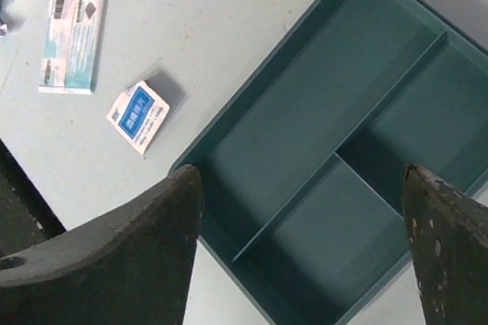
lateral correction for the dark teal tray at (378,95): right: 2.0 inches
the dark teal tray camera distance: 12.7 inches
